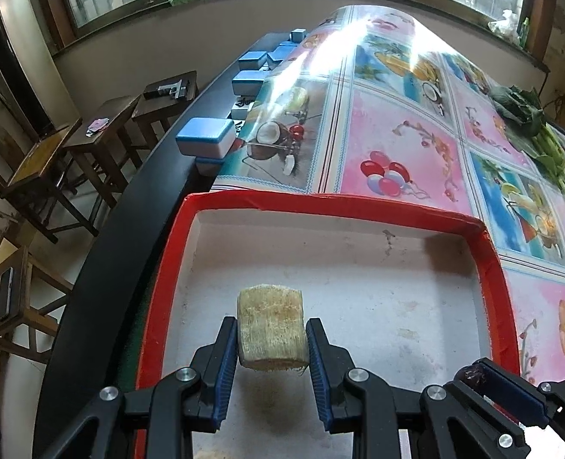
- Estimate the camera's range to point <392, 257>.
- About 161 mm
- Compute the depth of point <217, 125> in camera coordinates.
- About 194 mm
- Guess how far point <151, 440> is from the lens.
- About 43 mm
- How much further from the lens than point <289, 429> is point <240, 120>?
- About 127 mm
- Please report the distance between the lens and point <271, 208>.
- About 156 mm
